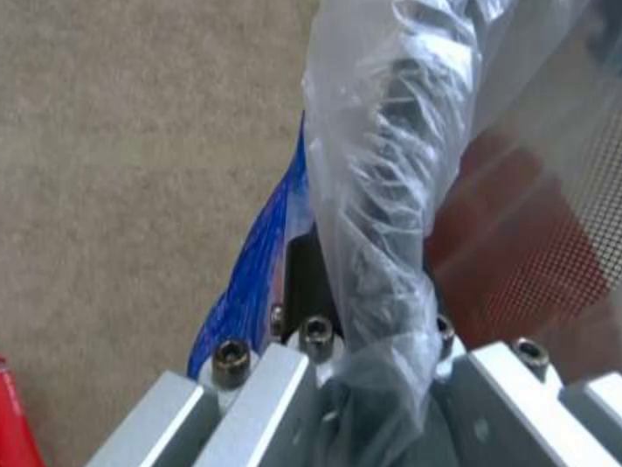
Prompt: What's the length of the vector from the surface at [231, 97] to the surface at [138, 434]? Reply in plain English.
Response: The real-world distance between the surface at [231, 97] and the surface at [138, 434] is approximately 579 mm.

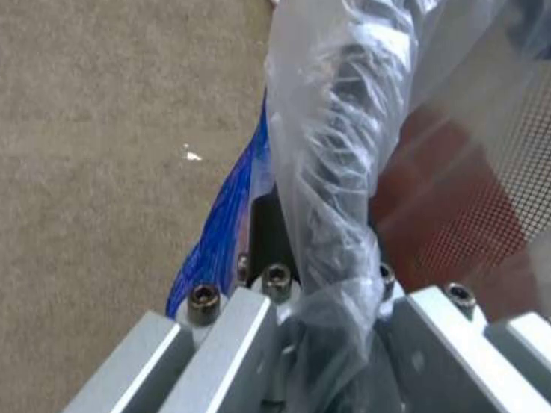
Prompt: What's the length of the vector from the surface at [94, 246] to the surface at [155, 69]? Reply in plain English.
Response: The real-world distance between the surface at [94, 246] and the surface at [155, 69] is approximately 229 mm.

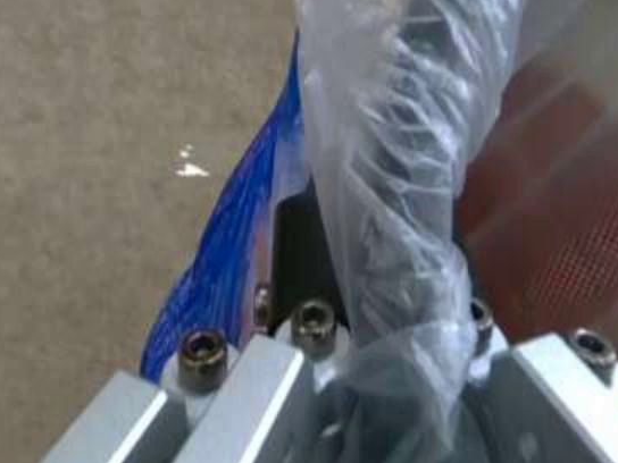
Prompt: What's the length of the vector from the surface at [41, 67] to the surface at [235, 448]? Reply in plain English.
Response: The real-world distance between the surface at [41, 67] and the surface at [235, 448] is approximately 504 mm.

